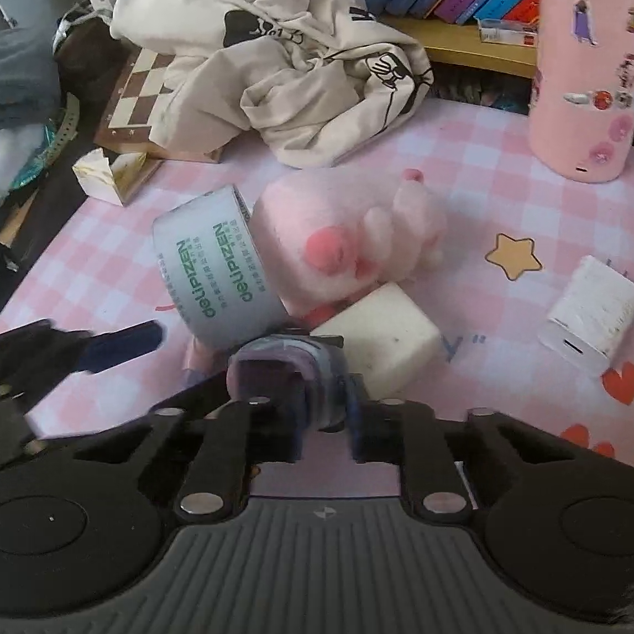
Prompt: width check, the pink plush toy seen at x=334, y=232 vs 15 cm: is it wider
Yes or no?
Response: no

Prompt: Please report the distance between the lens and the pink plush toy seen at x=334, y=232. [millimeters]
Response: 174 mm

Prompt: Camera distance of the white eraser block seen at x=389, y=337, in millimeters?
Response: 194 mm

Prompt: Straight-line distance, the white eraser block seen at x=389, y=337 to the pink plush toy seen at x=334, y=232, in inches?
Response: 2.3 in

